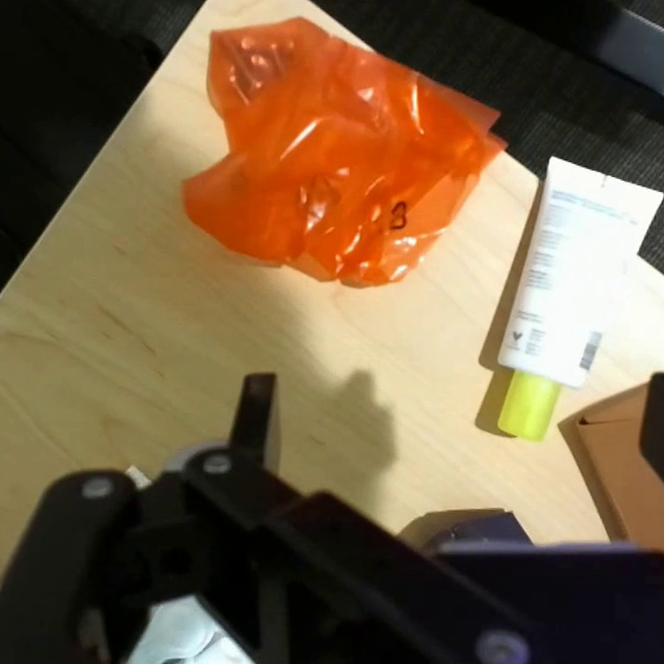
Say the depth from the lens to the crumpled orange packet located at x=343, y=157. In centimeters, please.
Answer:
28.5 cm.
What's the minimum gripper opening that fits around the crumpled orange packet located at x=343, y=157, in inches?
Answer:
4.9 in.
